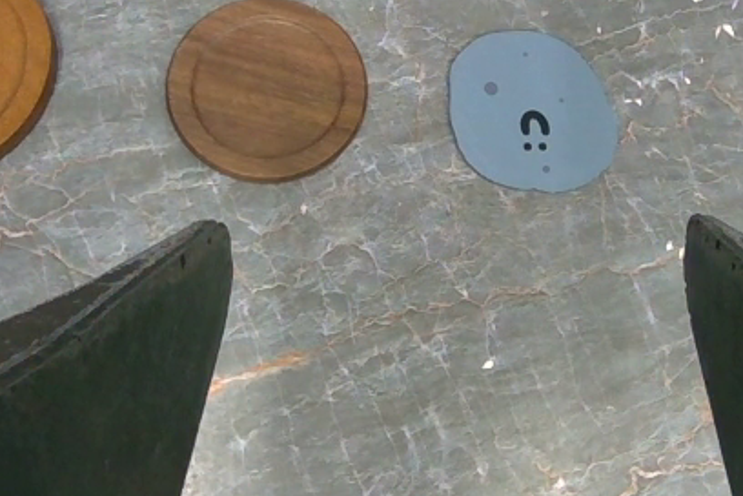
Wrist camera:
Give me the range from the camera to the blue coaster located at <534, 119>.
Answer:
38.5 centimeters
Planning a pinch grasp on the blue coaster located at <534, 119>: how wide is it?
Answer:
8.3 centimeters
